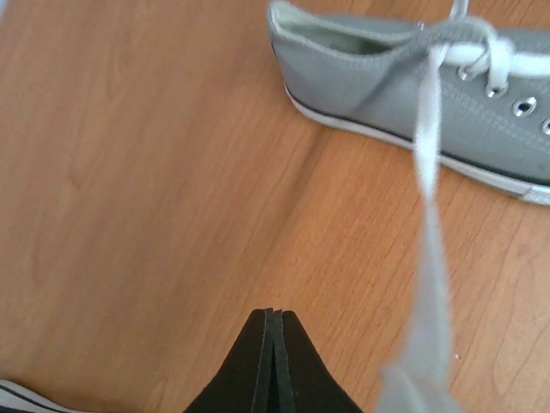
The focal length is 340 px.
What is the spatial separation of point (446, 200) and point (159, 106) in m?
0.24

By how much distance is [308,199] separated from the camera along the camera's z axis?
24.6cm

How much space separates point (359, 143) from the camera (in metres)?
0.24

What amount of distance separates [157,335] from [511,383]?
0.25m

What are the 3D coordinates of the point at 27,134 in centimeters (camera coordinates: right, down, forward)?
(-25.3, -7.6, 34.5)

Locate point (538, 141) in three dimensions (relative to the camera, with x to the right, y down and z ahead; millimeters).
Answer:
(135, -34, 168)

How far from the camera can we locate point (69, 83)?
33.1cm

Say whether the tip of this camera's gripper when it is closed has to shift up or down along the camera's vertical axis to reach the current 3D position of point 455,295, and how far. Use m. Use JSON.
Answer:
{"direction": "down", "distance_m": 0.021}

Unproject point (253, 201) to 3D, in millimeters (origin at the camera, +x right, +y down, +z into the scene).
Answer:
(-14, -5, 260)

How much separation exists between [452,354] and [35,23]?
0.49 metres

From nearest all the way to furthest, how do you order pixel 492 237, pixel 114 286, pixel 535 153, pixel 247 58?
pixel 535 153
pixel 492 237
pixel 247 58
pixel 114 286

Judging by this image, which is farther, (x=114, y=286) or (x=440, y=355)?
(x=114, y=286)

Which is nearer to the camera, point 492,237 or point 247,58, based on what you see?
point 492,237

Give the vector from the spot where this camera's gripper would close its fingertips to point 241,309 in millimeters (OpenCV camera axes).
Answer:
(-23, 43, 161)

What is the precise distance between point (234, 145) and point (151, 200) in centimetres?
8.8

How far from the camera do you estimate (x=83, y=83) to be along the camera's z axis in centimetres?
32.5

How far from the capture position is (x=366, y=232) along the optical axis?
0.23 meters

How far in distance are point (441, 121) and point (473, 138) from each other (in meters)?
0.02

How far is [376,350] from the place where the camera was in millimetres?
224

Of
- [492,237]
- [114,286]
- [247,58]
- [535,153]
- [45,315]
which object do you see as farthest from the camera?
[45,315]

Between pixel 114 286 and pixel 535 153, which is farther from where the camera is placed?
pixel 114 286

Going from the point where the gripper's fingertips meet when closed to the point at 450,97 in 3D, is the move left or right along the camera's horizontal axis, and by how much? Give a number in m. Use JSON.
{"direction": "right", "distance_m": 0.092}

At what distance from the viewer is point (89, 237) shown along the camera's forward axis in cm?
30.9

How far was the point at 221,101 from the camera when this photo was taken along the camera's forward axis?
0.903 feet

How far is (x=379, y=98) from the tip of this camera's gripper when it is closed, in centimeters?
14.7

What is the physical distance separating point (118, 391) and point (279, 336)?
282 mm

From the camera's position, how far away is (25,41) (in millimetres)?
356
